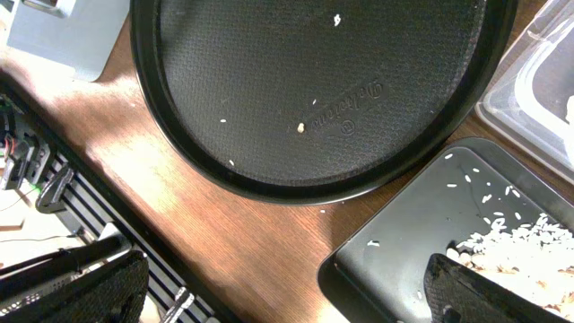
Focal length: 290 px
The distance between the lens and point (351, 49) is 27.2 cm.
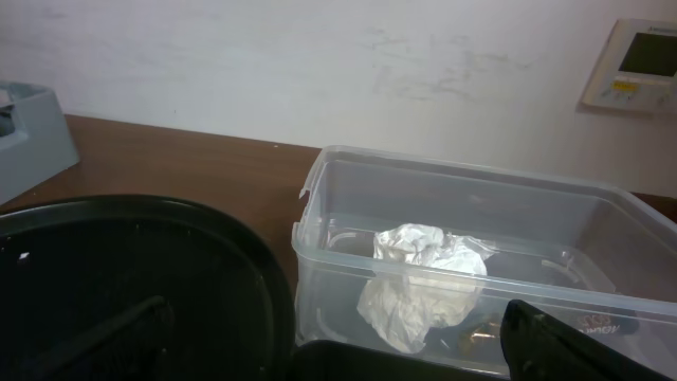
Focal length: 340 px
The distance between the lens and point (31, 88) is 45.7 cm.
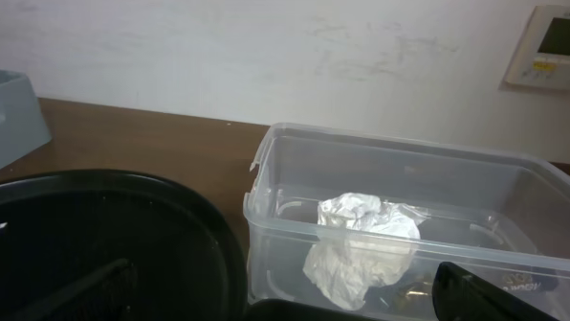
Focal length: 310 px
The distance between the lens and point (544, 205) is 34.1 cm.
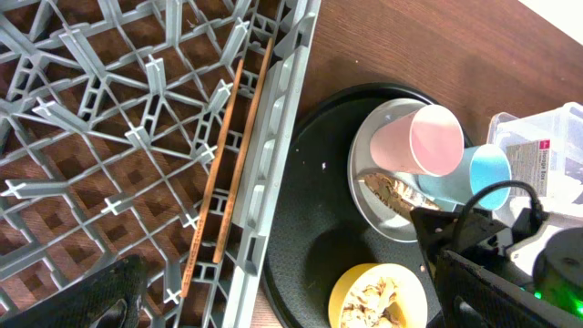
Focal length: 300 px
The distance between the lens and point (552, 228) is 27.0 cm.
